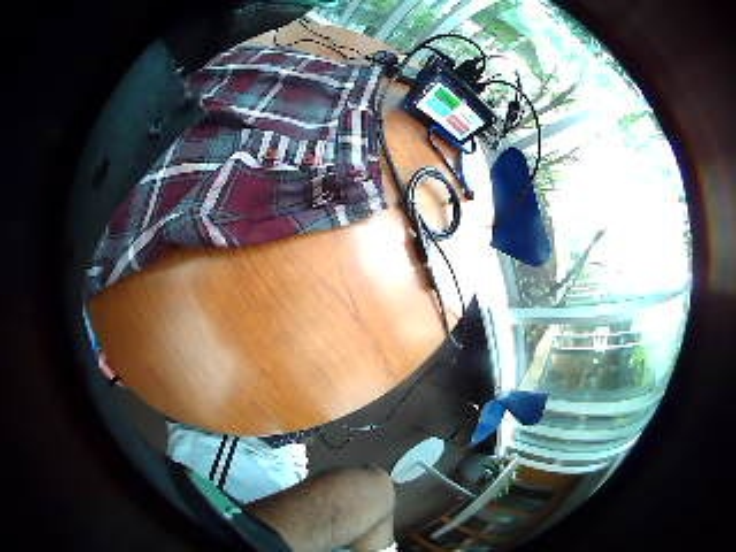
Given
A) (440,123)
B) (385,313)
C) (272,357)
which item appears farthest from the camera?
(440,123)

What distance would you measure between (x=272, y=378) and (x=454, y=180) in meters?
0.364

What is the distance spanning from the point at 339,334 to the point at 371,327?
0.112 feet

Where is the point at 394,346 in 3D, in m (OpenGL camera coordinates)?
(0.025, -0.105, -0.182)

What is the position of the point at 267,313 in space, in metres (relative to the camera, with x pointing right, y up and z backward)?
(-0.087, -0.053, -0.132)

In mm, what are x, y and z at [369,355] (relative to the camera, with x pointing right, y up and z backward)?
(-3, -108, -168)

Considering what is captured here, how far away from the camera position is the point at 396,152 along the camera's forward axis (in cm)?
22.5

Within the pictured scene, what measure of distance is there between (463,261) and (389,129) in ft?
0.730

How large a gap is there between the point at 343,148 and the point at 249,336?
0.214 metres

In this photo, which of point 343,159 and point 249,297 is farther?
point 343,159

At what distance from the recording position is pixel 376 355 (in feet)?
0.562

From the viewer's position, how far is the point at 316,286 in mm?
154

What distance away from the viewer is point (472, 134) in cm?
26.4

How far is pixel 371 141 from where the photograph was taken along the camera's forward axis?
0.204 metres

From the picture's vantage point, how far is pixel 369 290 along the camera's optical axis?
17.6cm

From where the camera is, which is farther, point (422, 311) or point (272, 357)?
point (422, 311)

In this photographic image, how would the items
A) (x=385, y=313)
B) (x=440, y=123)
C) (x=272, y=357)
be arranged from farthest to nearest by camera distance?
1. (x=440, y=123)
2. (x=385, y=313)
3. (x=272, y=357)

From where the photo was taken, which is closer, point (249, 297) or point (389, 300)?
point (249, 297)

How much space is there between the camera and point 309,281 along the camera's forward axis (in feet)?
0.497

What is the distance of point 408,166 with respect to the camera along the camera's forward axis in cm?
23.0

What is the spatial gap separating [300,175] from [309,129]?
0.069 meters

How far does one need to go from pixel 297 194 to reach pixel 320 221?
3.6cm

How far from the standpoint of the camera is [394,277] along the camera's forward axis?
0.192 metres
